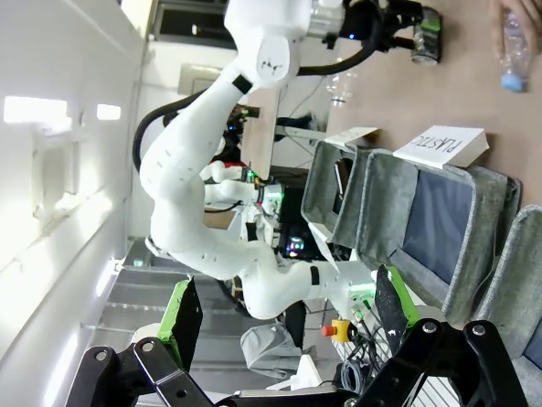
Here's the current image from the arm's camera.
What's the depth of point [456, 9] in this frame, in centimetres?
about 46.3 centimetres
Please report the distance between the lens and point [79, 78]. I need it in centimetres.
about 291.4 centimetres
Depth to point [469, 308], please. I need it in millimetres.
about 392 millimetres
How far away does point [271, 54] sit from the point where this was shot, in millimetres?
about 459 millimetres
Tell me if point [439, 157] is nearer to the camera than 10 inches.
no
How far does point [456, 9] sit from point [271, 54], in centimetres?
about 36.0 centimetres
